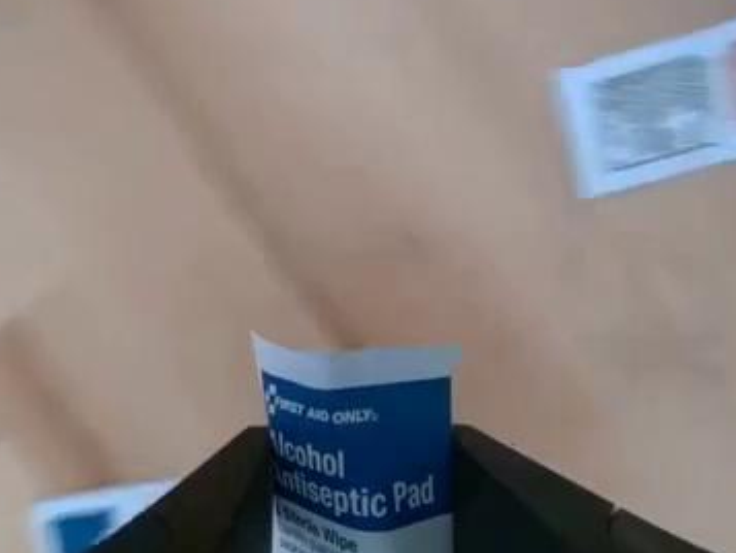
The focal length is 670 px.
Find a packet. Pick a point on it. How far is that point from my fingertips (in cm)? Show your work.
Where the fingertips would meet: at (364, 461), depth ≈ 11.0 cm
Packet: at (724, 93), depth ≈ 15.9 cm
Forward = object depth - fingertip depth = 15.9 - 11.0 = 4.9 cm
Right of the fingertips ≈ 9.1 cm
Down from the fingertips ≈ -7.9 cm
Straight-line distance = √(forward² + right² + down²) = √(4.9² + 9.1² + (-7.9)²) = 13.0 cm
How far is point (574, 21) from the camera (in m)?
0.162
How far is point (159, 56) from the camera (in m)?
0.176
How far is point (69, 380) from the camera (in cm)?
18.8
